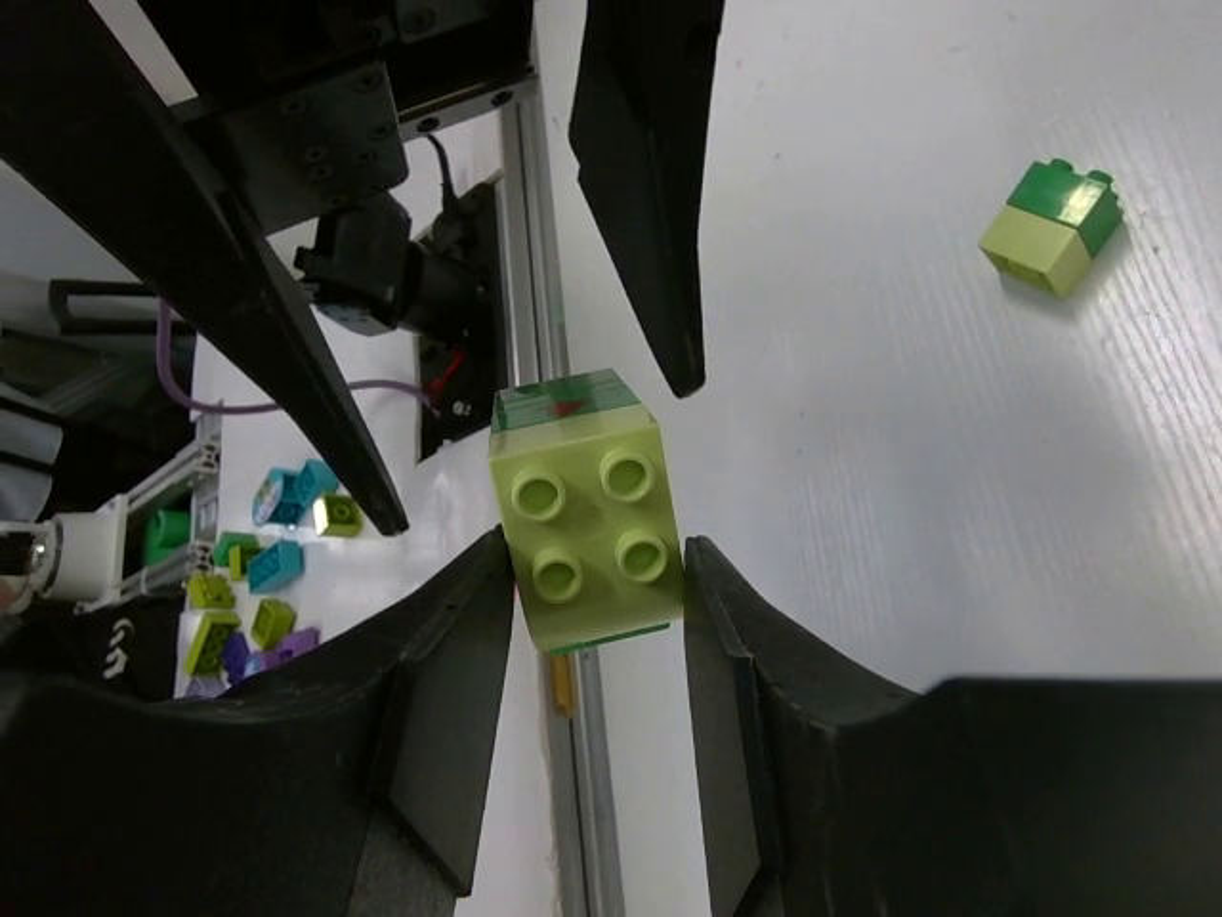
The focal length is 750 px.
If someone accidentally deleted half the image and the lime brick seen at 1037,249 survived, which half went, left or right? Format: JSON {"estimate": "left"}
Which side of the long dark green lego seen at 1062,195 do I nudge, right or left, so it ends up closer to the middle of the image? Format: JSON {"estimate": "right"}
